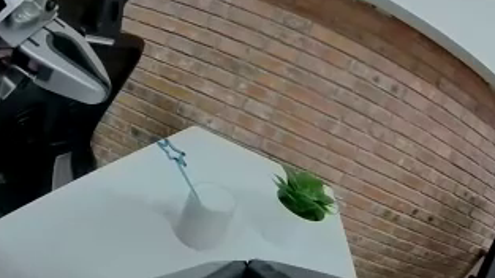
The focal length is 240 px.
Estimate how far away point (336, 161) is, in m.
0.942
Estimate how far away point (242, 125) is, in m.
0.949
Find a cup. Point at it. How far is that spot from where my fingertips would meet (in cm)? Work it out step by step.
Where the fingertips would meet: at (231, 260), depth ≈ 10.7 cm
Cup: at (201, 228), depth ≈ 37.7 cm
Forward = object depth - fingertip depth = 37.7 - 10.7 = 27.0 cm
Right of the fingertips ≈ -6.6 cm
Down from the fingertips ≈ 7.8 cm
Straight-line distance = √(forward² + right² + down²) = √(27.0² + (-6.6)² + 7.8²) = 28.9 cm
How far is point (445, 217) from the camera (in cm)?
95.1
